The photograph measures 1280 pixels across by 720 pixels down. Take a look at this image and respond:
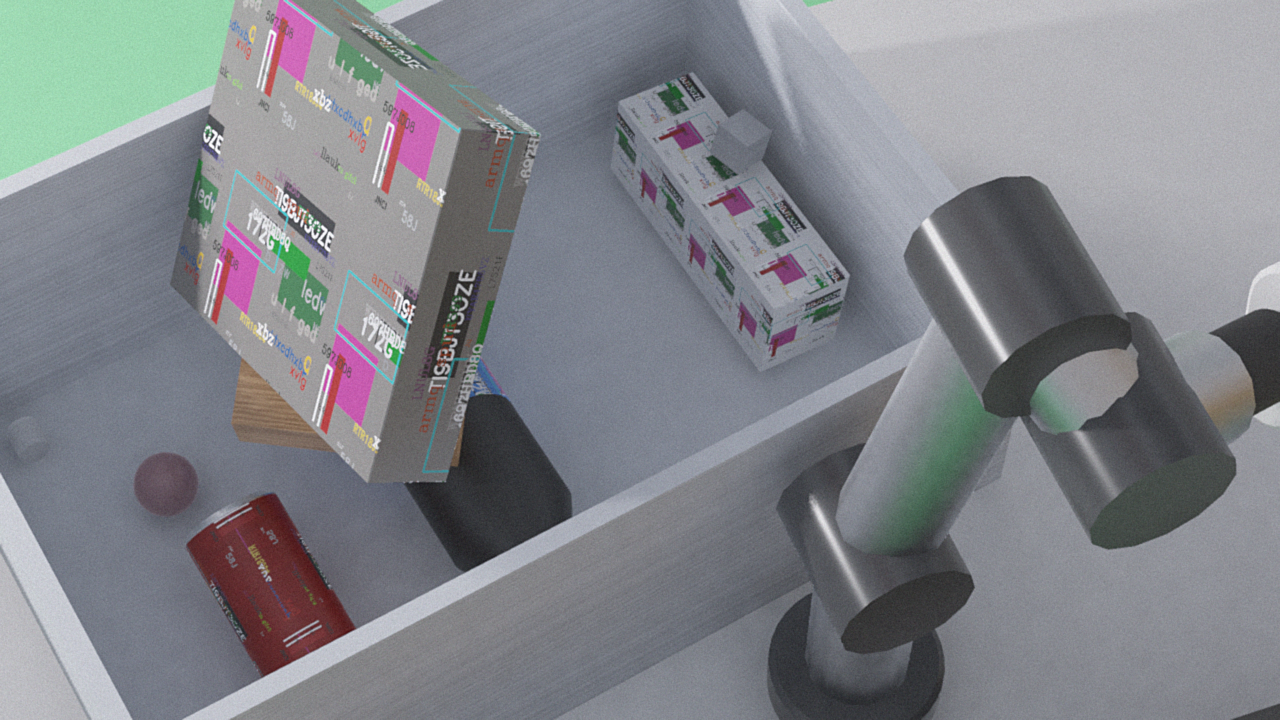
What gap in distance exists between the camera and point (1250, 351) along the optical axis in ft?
4.59

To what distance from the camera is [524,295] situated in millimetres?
1834

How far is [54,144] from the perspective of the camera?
3043mm

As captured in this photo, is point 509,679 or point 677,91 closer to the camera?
point 509,679

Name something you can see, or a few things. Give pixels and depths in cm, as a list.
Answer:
- can [267, 581]: 162.0 cm
- box [728, 224]: 177.1 cm

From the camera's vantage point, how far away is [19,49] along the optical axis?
3119 millimetres

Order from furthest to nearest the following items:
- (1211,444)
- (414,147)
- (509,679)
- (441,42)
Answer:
(441,42) → (509,679) → (414,147) → (1211,444)

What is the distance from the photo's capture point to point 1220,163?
189.9 cm

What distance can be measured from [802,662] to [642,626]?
10.5 centimetres

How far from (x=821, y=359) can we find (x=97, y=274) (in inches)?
19.38

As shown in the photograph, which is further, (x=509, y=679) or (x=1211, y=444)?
(x=509, y=679)

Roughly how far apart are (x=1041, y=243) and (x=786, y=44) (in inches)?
17.54

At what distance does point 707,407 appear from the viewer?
1785mm

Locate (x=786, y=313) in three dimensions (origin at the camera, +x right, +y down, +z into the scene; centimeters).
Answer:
(9.8, -3.1, 174.7)

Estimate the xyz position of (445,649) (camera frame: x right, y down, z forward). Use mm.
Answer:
(-112, 166, 1503)

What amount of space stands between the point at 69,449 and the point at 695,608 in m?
0.45

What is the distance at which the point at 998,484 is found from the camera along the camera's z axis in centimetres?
175.5

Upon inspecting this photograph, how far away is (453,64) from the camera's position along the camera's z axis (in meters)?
1.75
